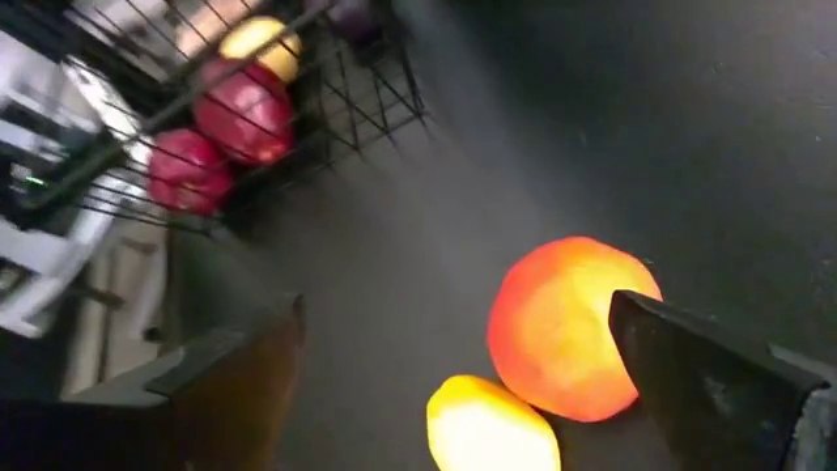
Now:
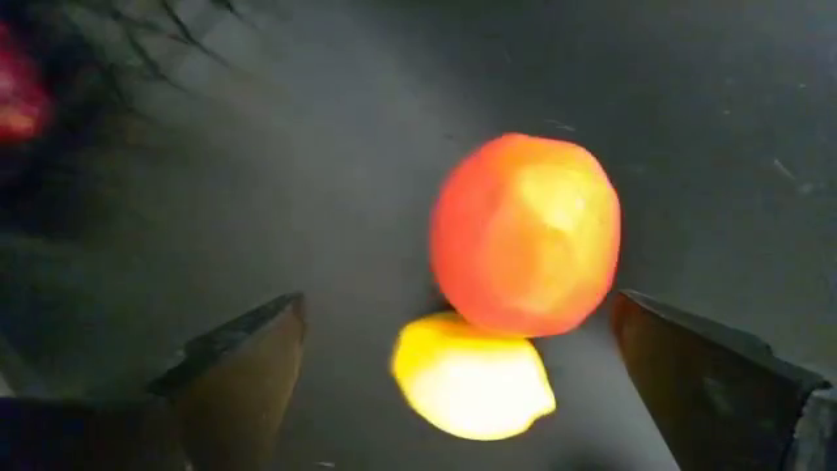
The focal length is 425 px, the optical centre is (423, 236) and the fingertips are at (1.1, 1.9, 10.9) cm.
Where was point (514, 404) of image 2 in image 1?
out of view
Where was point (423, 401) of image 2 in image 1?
[438, 442]
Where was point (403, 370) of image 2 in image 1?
[432, 410]
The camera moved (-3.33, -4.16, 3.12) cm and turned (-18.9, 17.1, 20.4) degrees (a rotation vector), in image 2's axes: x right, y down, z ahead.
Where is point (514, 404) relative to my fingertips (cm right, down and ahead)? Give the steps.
In image 1: out of view, so can't triangulate
Depth by eye ~ 17.5 cm
Right of the camera = (x - centre x) * depth / focal length = (514 - 423) * 17.5 / 425 = 3.7 cm
Down from the camera = (y - centre y) * depth / focal length = (404 - 236) * 17.5 / 425 = 6.9 cm
Offset = (right, down, depth) - fingertips = (3.7, 6.9, 17.5) - (1.1, 1.9, 10.9) = (2.6, 5.0, 6.6) cm
Between the fingers? no
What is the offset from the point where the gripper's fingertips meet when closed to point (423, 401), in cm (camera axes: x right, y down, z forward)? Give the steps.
In image 1: (438, 442)
Lens distortion: small
With the camera's turn undone = (438, 442) rotated by (18.9, -17.1, -20.4) degrees = (357, 297)
Shift in y = 297 - 401 = -104 px
Pixels from centre = 297 - 236 = 61 px
Depth = (focal length * move down - pixels from centre * move ahead) / shift = (425 * (-4.16) - 61 * 3.12) / (-104) = (-1768 - 190.32) / (-104) = -1958.32 / (-104) = 18.8 cm
Right of the camera = (x - centre x) * depth / focal length = (423 - 423) * 18.8 / 425 = 0.0 cm
Down from the camera = (y - centre y) * depth / focal length = (401 - 236) * 18.8 / 425 = 7.3 cm
Offset = (right, down, depth) - fingertips = (0.0, 7.3, 18.8) - (1.1, 1.9, 10.9) = (-1.1, 5.4, 7.9) cm
Between the fingers? no
